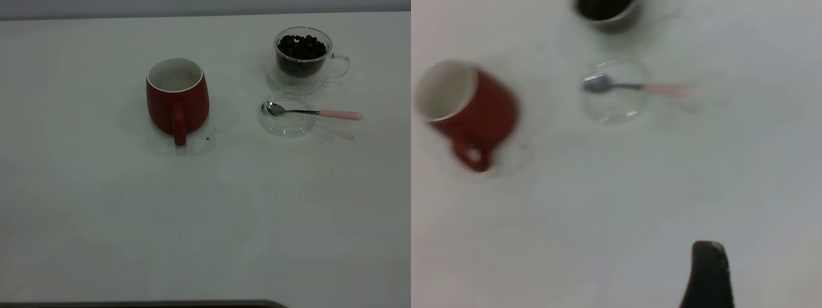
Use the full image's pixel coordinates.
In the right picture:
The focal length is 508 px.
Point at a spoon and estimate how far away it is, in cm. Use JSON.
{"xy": [636, 87], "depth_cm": 57.5}
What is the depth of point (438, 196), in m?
0.601
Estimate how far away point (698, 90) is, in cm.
55.3
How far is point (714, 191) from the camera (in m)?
0.510
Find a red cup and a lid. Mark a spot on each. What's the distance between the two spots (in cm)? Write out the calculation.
Red cup: pixel (469, 112), depth ≈ 54.4 cm
Lid: pixel (616, 95), depth ≈ 58.0 cm
Offset in the image plane ≈ 15.6 cm
Depth offset = 58.0 - 54.4 = 3.6 cm
Distance = sqrt(offset in the image plane^2 + depth offset^2) = sqrt(15.6^2 + 3.6^2) = 16.0 cm
